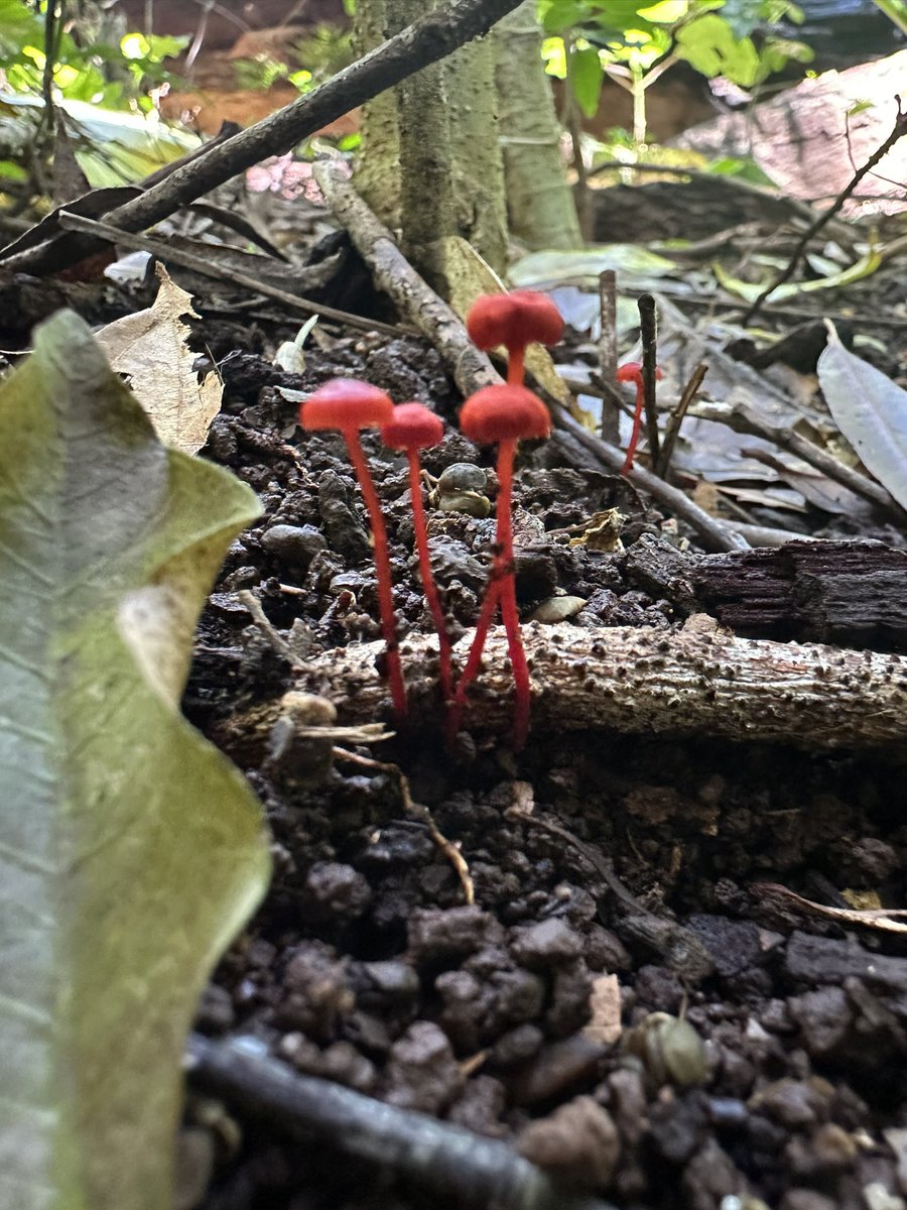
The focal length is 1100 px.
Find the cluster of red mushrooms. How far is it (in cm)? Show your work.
Position in the image: (482, 429)
Opposite edges: (448, 730), (482, 297)
Apparent size = √((482 - 448)² + (730 - 297)²) = 434 px
True size ≈ 4.8 cm
Depth = focal length × true size / apparent size = 1100 × 4.8 / 434 = 12.2 cm
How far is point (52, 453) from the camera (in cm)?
11.6
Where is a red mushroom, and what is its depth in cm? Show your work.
Position in the image: (502, 429)
Opposite edges: (502, 385), (513, 740)
Apparent size = √((513 - 502)² + (740 - 385)²) = 355 px
True size ≈ 3.9 cm
Depth = focal length × true size / apparent size = 1100 × 3.9 / 355 = 12.1 cm
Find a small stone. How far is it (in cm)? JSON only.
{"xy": [574, 1142], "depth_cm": 9.3}
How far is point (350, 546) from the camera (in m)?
0.163
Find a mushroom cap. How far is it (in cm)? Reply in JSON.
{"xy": [503, 415], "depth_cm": 11.7}
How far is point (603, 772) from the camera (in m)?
0.142
